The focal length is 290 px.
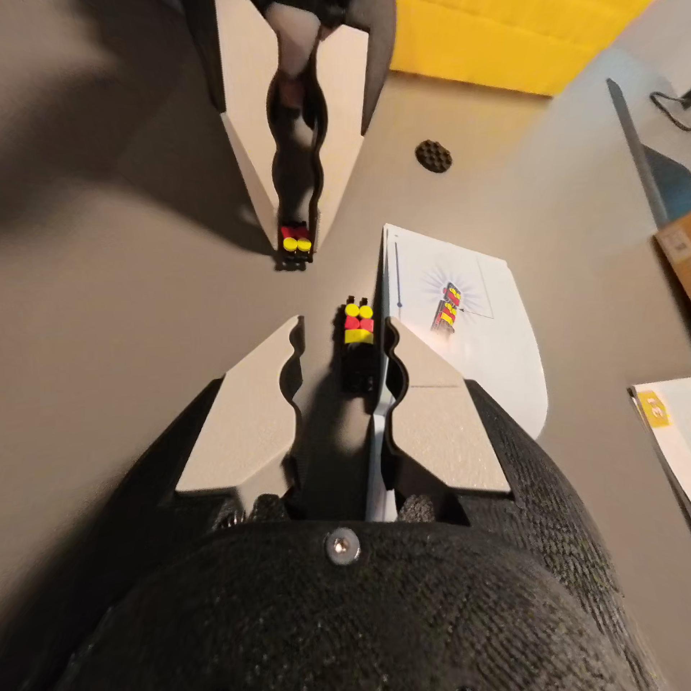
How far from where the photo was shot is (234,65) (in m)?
0.127

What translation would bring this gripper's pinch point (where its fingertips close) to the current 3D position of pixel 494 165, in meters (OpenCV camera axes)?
(0.138, -0.153, 0.115)

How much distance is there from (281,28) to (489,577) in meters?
0.219

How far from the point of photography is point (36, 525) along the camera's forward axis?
0.104m

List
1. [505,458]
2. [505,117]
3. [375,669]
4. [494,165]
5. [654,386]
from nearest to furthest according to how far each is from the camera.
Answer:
[375,669]
[505,458]
[654,386]
[494,165]
[505,117]

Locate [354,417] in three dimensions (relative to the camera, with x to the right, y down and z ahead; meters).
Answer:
(0.005, 0.037, 0.151)

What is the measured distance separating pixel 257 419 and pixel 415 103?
0.319 m

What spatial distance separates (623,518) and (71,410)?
0.970ft

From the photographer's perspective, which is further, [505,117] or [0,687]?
[505,117]

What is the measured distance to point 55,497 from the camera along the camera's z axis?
0.108m

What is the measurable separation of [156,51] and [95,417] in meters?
0.246

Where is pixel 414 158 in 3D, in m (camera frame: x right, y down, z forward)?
(0.056, -0.154, 0.239)

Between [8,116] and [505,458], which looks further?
[8,116]

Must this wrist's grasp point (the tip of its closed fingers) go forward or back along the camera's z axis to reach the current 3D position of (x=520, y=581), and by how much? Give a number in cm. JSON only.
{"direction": "back", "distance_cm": 10.7}

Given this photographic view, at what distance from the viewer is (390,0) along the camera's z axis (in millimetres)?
135

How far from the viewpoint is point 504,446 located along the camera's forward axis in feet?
0.236

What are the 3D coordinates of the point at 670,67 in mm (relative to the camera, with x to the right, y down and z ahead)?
(2280, -1947, 2033)

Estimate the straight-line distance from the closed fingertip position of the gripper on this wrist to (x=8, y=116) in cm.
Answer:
20.8

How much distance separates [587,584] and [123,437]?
151 millimetres

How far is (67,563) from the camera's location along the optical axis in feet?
0.337

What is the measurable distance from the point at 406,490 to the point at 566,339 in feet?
0.689

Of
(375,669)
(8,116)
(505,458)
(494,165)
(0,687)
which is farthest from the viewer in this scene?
(494,165)

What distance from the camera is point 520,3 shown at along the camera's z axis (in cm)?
24.6

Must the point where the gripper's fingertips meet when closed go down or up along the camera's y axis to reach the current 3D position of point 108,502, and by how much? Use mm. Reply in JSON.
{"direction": "down", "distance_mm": 74}

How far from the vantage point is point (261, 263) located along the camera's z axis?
0.166m

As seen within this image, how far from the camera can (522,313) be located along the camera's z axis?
199 mm
